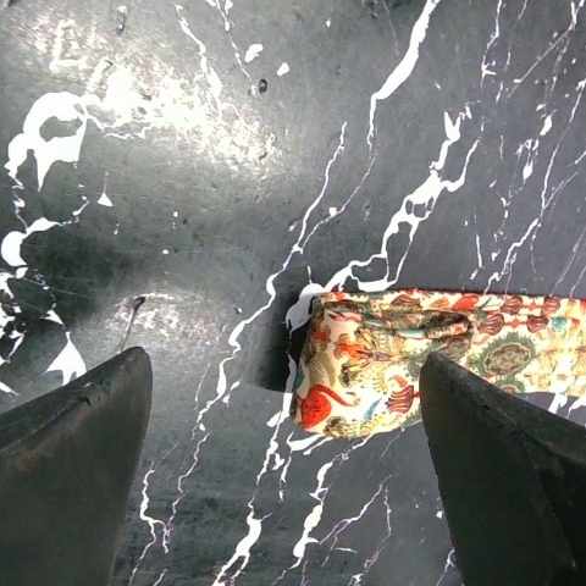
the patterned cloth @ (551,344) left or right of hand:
right
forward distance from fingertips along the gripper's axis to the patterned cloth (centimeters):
6.4
